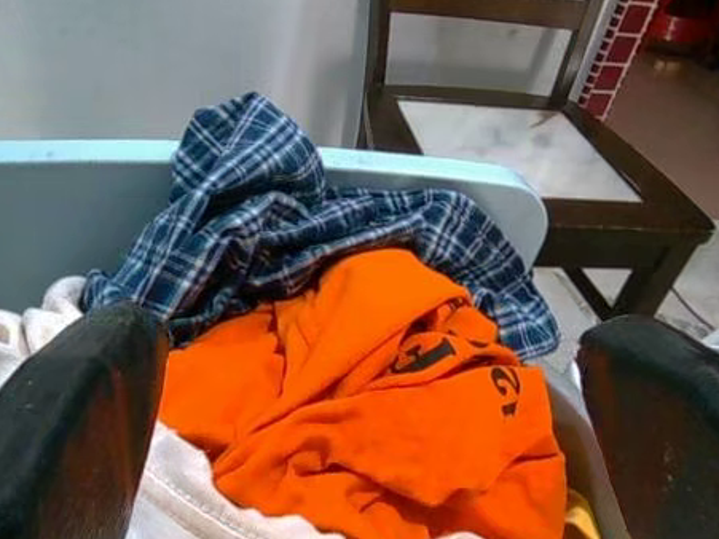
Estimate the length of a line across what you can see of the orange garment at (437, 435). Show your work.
True span ≈ 18.2 cm
Endpoints: (219, 325), (565, 500)
Apparent span = √((565 − 219)² + (500 − 325)²) = 388 px
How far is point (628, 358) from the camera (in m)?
0.088
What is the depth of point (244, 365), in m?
0.240
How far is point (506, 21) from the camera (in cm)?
98.3
